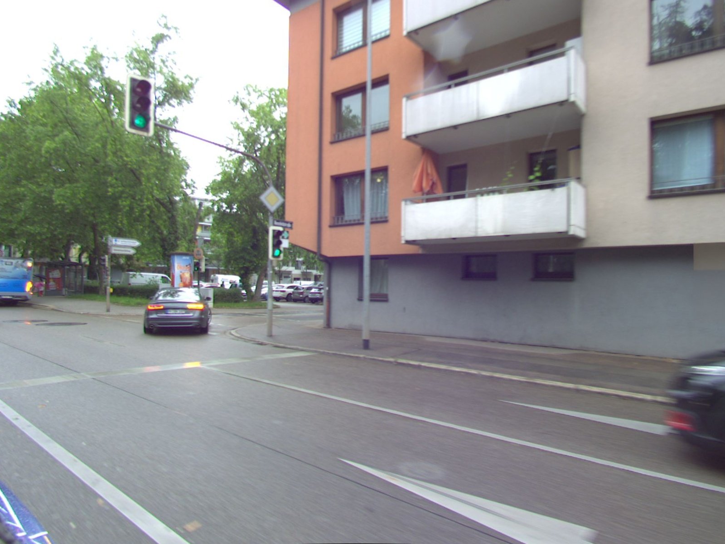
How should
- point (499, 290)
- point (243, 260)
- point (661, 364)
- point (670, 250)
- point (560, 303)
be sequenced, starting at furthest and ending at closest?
1. point (243, 260)
2. point (499, 290)
3. point (560, 303)
4. point (670, 250)
5. point (661, 364)

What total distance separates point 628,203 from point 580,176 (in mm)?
1361

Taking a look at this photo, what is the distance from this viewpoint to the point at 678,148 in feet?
31.4

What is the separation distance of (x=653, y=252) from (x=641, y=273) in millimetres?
477

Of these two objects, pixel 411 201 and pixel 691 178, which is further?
pixel 411 201

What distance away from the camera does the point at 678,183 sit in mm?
9487

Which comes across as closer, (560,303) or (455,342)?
(560,303)

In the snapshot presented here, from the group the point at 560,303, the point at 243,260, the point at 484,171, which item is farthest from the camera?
the point at 243,260

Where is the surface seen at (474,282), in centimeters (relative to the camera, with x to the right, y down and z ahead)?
(302, 27, 1226)

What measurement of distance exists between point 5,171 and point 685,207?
143 feet

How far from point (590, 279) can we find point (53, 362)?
37.1 feet

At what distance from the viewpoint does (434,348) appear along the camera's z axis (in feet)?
36.2

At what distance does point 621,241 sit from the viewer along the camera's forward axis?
9.80 meters

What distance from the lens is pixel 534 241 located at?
10.9 meters

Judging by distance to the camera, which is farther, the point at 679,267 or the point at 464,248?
the point at 464,248

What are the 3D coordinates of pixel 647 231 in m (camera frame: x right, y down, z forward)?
(5.96, -0.81, 9.49)

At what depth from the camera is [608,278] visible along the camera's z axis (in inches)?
403

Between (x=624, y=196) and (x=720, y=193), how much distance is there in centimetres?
162

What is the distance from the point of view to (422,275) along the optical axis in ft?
43.4

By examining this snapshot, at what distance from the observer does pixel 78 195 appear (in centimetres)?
2746

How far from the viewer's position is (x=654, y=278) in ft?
31.9

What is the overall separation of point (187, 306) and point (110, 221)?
1914 cm

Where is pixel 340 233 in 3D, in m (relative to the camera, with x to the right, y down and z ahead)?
(-0.74, -1.22, 14.71)
